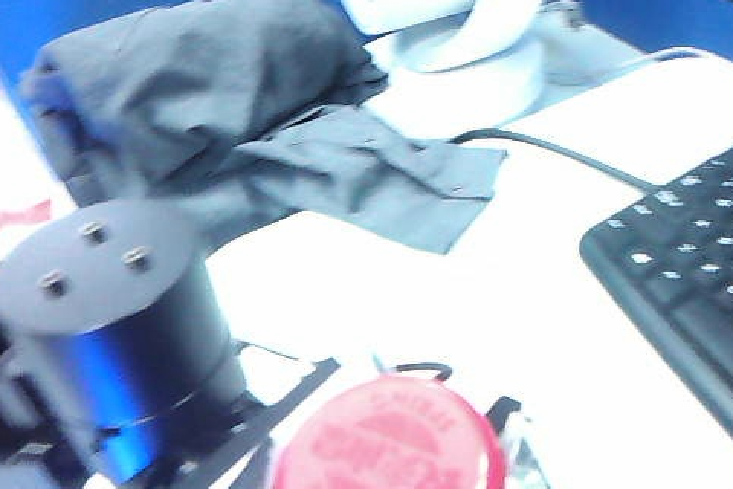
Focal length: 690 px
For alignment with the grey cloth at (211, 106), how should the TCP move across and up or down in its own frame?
It's 17.4 centimeters left and 13.0 centimeters down.
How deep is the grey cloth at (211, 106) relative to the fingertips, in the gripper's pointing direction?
Something like 38.2 centimeters.
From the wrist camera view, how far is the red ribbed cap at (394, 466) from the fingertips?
1.4 centimeters away.
